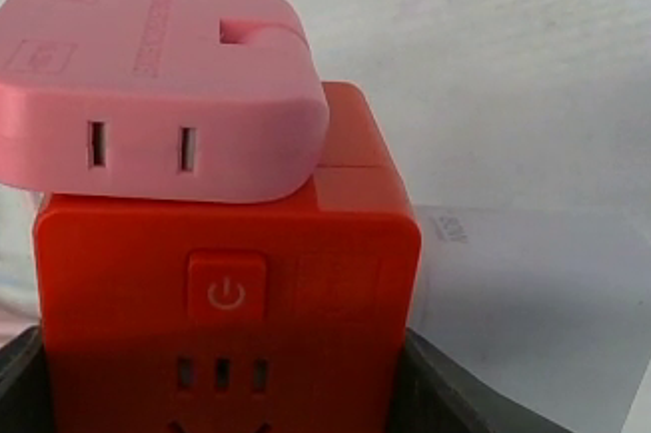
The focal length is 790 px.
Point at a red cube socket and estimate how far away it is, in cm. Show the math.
Position in the image: (224, 340)
Opposite edges: (43, 312), (413, 279)
Apparent span = sqrt((413 - 43)^2 + (312 - 279)^2) = 371 px
True span: about 5.7 cm
Depth = focal length * true span / apparent span = 790 * 5.7 / 371 = 12.1 cm
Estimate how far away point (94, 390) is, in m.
0.13
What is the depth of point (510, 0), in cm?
24.4
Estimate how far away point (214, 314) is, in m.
0.12
